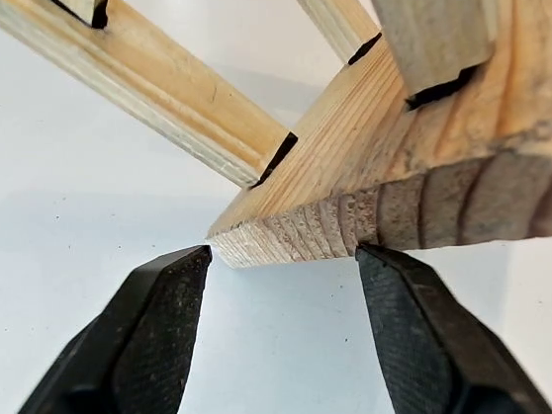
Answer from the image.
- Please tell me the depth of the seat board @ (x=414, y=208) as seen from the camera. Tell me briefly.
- Maybe 7.2 centimeters.
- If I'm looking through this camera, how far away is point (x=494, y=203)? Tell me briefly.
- It's 6.2 centimeters away.
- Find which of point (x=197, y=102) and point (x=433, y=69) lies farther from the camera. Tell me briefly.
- It's point (x=197, y=102).
